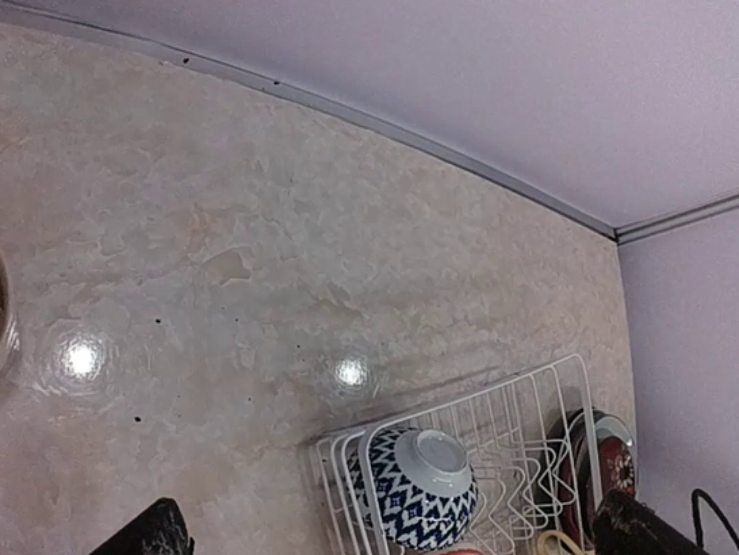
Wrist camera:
Figure out whether the point at 677,416 or the point at 297,548 is nearer the camera.
The point at 297,548
which of the point at 191,172 and the point at 718,106 does the camera see from farther away
The point at 718,106
Can you tell if the rack at 490,397 is closer to the camera than the point at 190,356? Return a boolean.
False
Does the point at 413,329 or the blue bowl at 416,485 sit farther from the camera?
The point at 413,329
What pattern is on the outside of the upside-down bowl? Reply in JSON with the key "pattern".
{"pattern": "zigzag"}
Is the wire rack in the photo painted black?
No, the wire rack is white.
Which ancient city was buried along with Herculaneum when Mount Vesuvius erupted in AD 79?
The Roman city of Pompeii was buried in that eruption.
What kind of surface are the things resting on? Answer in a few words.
A shiny, beige marble-look surface
